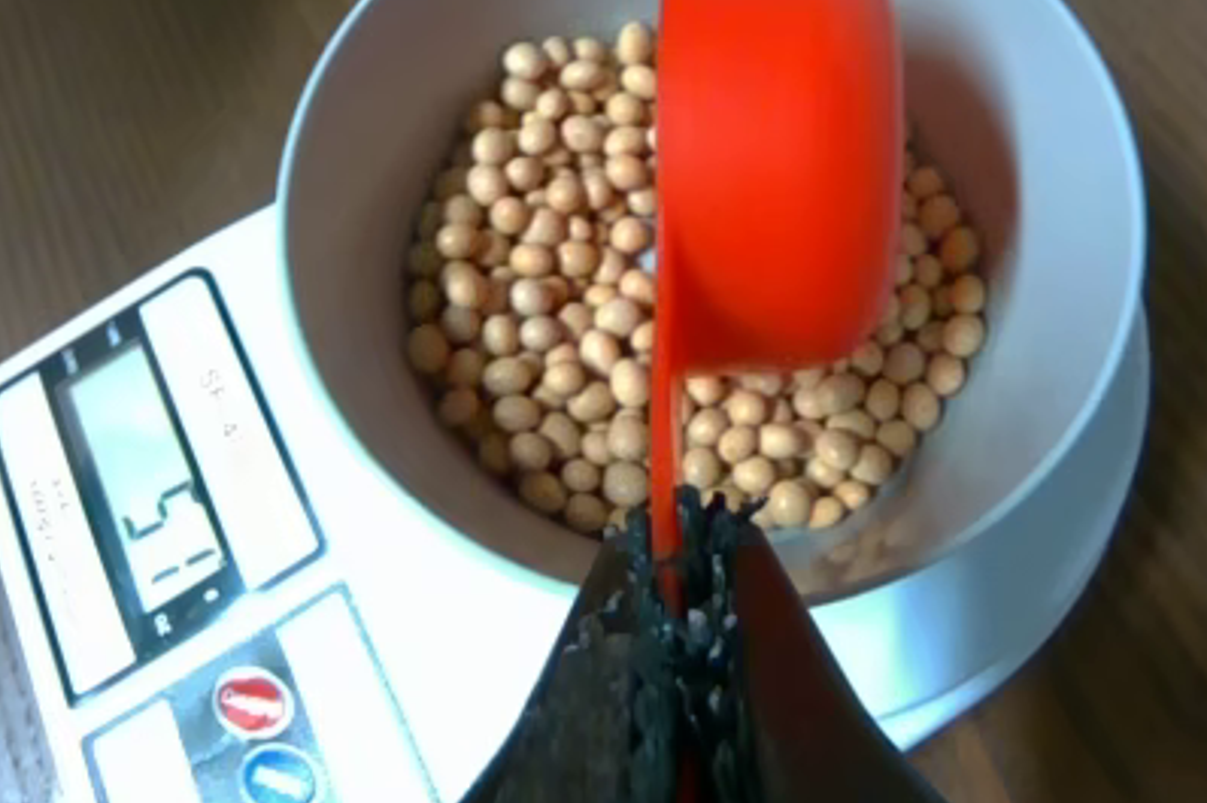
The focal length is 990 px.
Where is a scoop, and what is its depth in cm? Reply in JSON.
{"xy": [780, 119], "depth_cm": 11.6}
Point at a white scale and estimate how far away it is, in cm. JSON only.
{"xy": [283, 643], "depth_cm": 17.7}
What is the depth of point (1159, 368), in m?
0.209
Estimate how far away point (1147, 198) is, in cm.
22.5
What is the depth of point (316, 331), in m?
0.133
